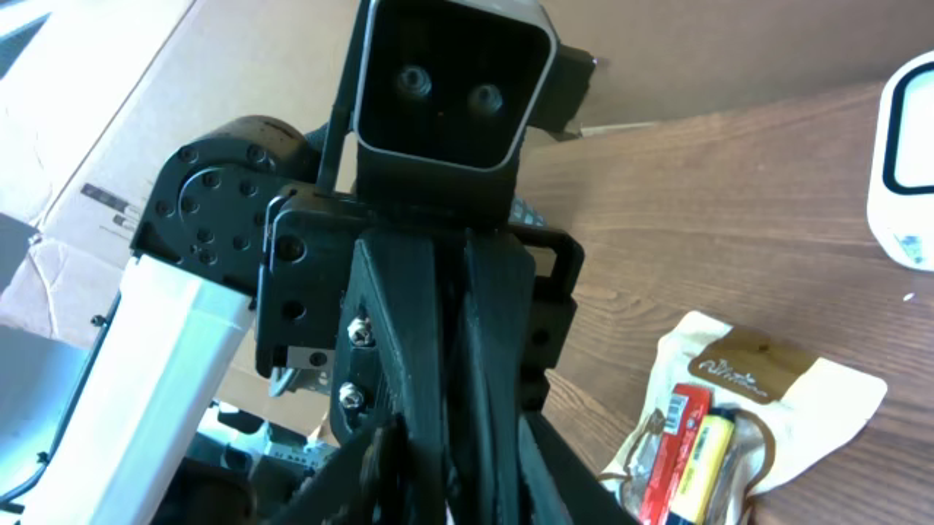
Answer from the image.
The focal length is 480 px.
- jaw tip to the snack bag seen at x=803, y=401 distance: 34 cm
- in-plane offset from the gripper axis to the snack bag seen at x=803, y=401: right by 24 cm; down by 15 cm
